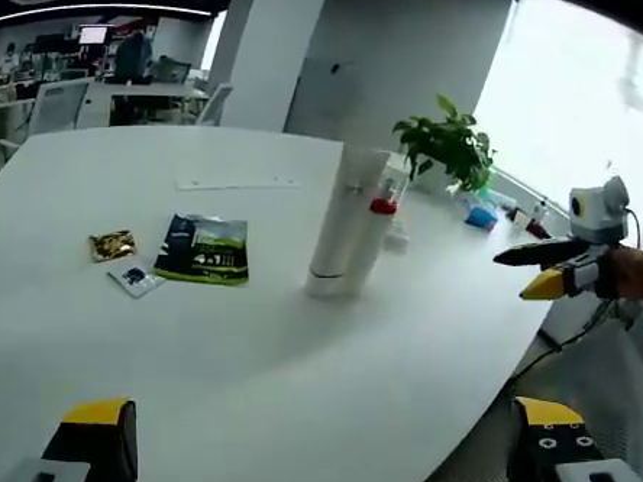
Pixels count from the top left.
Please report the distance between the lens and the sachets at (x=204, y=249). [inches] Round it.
The camera is 15 inches from the sachets at (x=204, y=249).

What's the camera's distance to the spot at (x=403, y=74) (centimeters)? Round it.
About 266 centimeters.

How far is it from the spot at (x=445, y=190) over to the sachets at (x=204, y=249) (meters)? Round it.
roughly 0.95 meters

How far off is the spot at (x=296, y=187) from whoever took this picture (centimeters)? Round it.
Its depth is about 69 centimeters.

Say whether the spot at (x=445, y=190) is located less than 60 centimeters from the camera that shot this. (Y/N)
N.

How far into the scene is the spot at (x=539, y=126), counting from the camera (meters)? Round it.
Somewhere near 1.86 meters.

